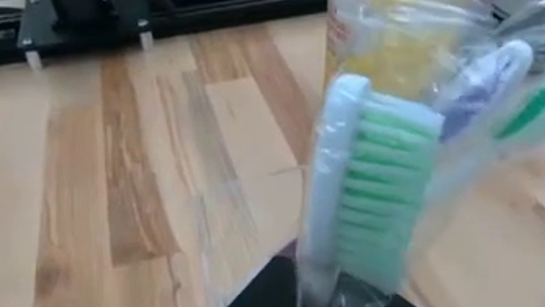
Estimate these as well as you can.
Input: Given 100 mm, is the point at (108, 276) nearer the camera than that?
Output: No
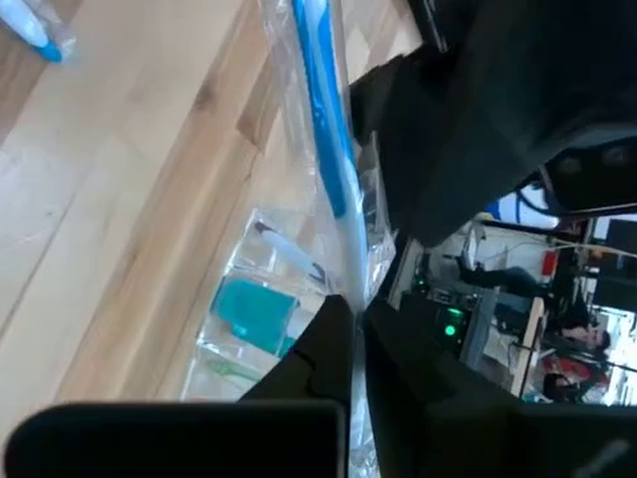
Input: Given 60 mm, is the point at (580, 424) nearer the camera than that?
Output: Yes
